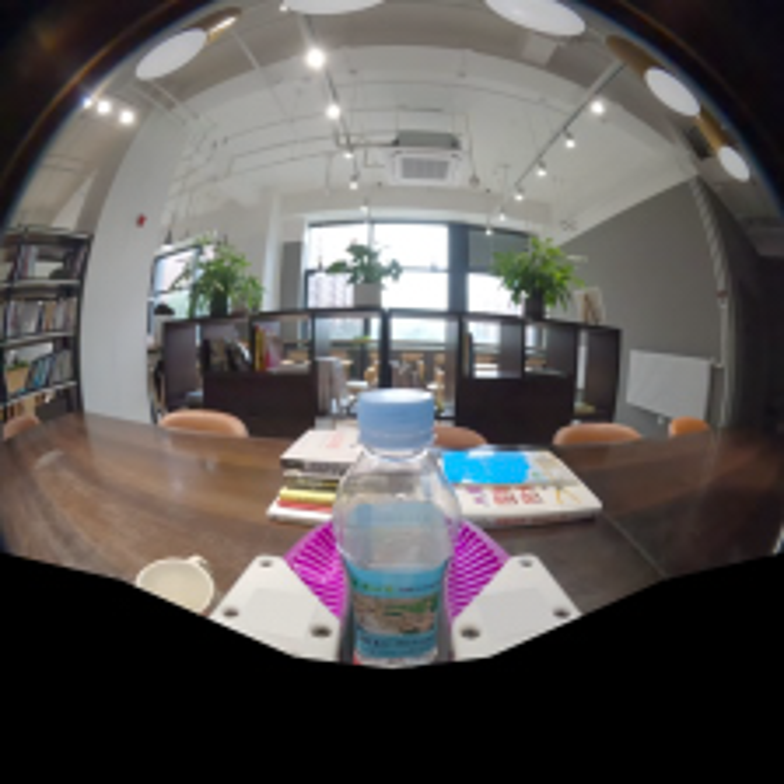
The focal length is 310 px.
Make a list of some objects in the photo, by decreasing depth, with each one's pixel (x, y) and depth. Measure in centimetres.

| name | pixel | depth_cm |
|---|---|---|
| ceiling air conditioner | [414, 159] | 272.2 |
| green potted plant | [362, 264] | 171.4 |
| green potted plant | [222, 281] | 158.4 |
| green potted plant | [540, 274] | 157.8 |
| orange chair | [194, 421] | 88.6 |
| orange chair | [579, 432] | 84.6 |
| orange chair | [456, 439] | 84.2 |
| book | [330, 453] | 53.5 |
| white mug | [187, 582] | 17.3 |

